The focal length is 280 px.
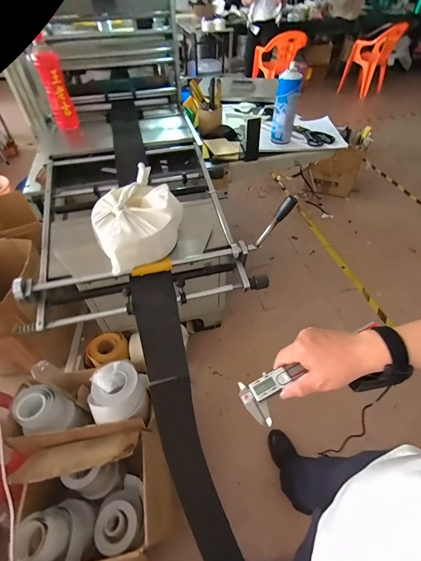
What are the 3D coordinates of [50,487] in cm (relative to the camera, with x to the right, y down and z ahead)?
(-49.1, 63.6, 87.1)

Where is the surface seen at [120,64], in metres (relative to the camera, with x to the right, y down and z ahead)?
(-0.300, -0.719, 0.941)

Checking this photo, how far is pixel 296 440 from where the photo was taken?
1272mm

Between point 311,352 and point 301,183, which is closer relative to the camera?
point 311,352

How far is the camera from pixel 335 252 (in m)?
1.97

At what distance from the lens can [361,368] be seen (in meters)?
0.36

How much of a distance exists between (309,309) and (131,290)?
4.267 feet

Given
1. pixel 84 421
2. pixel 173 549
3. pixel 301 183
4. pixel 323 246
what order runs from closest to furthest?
pixel 173 549 → pixel 84 421 → pixel 323 246 → pixel 301 183

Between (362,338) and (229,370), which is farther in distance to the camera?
(229,370)

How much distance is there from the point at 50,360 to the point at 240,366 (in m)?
0.95

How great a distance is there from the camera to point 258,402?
41.0 centimetres

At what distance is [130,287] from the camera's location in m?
0.55

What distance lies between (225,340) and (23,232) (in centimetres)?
109.6

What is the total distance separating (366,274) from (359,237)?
0.914 ft

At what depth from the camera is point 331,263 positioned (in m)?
1.85

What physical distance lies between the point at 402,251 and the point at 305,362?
2.01 m

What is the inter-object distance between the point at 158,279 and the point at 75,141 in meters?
0.66

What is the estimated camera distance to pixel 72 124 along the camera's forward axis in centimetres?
87.1

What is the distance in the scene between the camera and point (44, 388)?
38.47 inches

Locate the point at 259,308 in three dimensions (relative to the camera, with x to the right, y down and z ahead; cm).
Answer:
(28.3, 16.2, 163.3)

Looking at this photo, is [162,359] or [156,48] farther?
[156,48]

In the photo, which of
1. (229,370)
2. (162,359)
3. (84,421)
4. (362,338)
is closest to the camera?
(362,338)

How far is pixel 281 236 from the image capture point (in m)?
2.01
